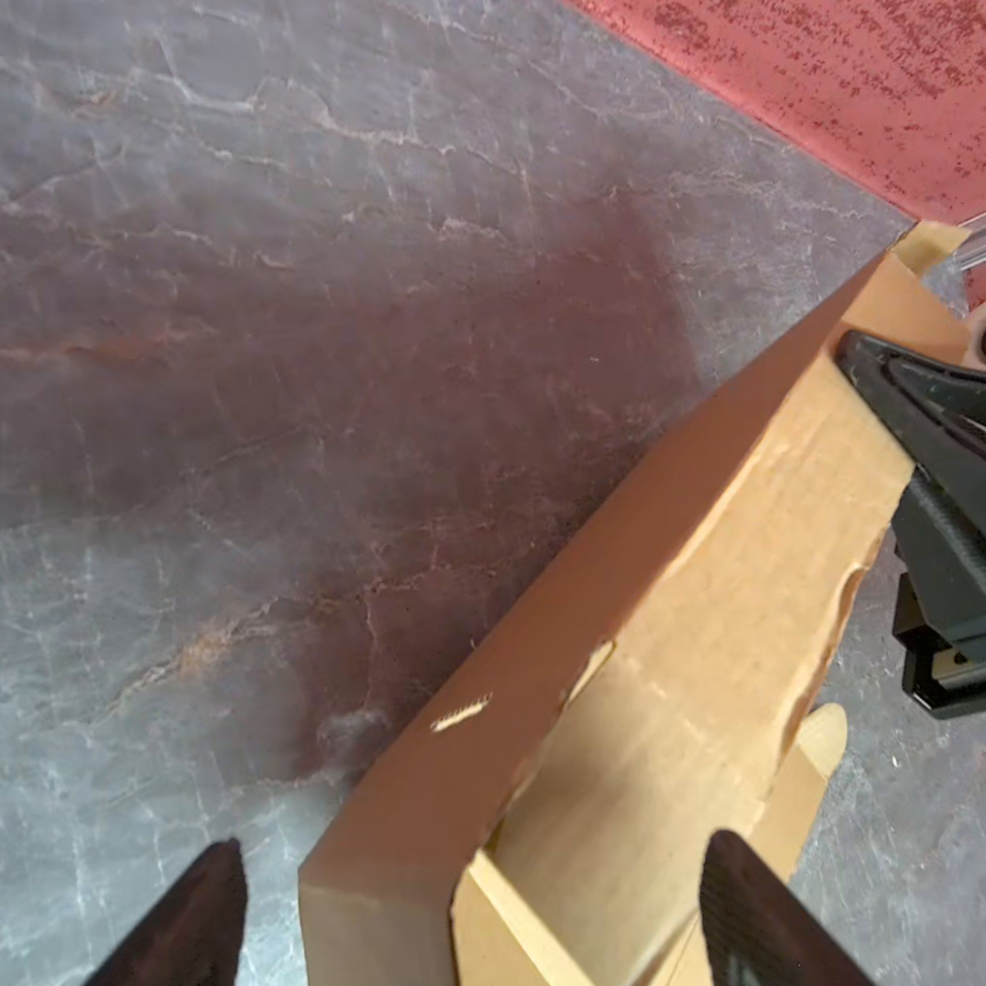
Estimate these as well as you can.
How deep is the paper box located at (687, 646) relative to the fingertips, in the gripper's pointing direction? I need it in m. 0.043 m from the fingertips.
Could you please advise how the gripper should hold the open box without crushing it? Pinch one side wall gently.
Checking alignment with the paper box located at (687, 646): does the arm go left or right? I'm going with right.
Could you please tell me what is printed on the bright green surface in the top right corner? That surface is reddish-pink, not green, with dark red speckles.
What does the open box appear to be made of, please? Thin cardboard.
